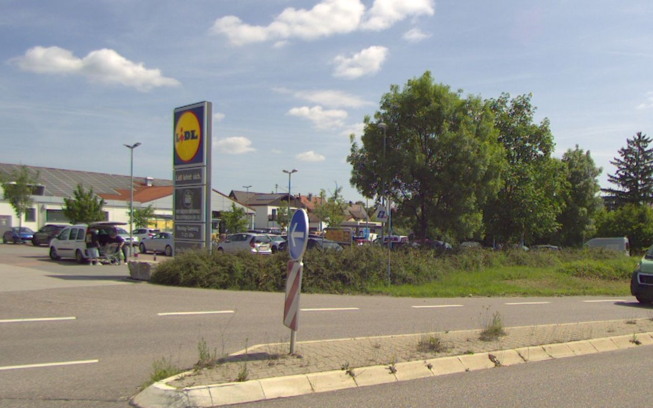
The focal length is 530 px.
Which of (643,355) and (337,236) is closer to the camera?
(643,355)

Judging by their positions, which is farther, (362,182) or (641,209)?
(641,209)

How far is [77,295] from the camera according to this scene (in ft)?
42.4

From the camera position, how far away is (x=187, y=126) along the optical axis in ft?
63.8

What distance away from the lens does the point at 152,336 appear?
8.01m

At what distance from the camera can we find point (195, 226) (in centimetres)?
1940

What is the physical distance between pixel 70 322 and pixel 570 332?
8085 mm

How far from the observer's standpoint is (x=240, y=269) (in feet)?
54.9

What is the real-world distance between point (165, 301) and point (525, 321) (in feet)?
25.3

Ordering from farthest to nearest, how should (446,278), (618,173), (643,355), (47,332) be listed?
(618,173) → (446,278) → (47,332) → (643,355)

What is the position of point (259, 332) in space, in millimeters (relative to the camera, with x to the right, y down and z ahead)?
(-1060, 1958, 8448)

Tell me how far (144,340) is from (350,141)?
17.4 metres

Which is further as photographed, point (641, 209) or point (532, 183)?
point (641, 209)

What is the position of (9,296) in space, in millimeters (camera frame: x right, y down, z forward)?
(-7141, 2024, 12540)

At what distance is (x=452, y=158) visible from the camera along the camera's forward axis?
21.3m

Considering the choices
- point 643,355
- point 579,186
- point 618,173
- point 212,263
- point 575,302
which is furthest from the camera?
point 618,173

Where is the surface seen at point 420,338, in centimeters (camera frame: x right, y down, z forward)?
(122, 167, 674)

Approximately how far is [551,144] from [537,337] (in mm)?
26386

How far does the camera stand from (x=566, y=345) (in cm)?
710

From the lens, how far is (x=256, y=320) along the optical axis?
967cm

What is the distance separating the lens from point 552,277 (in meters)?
20.7

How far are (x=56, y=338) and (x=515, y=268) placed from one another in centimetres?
1782

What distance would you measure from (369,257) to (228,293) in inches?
197
